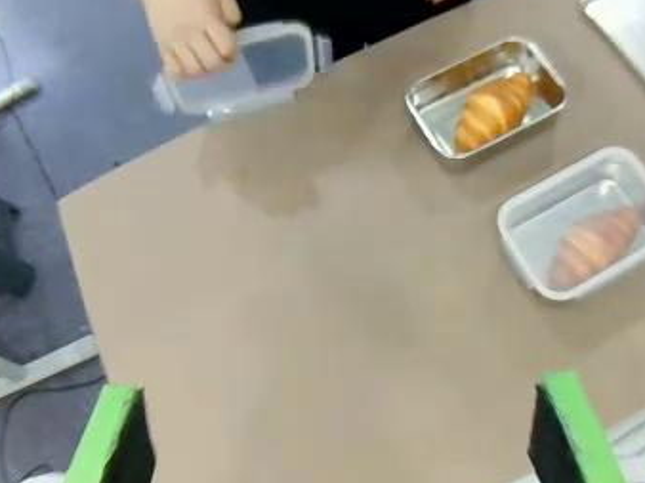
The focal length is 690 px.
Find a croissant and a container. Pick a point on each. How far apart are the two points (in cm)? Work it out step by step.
Croissant: at (493, 109), depth ≈ 83.3 cm
Container: at (607, 180), depth ≈ 81.2 cm
Difference across the image ≈ 16.6 cm
Depth difference = 83.3 - 81.2 = 2.1 cm
Distance = sqrt(difference across the image^2 + depth difference^2) = sqrt(16.6^2 + 2.1^2) = 16.7 cm
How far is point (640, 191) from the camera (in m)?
0.770
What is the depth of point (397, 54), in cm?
94.8
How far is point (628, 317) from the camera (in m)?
0.747
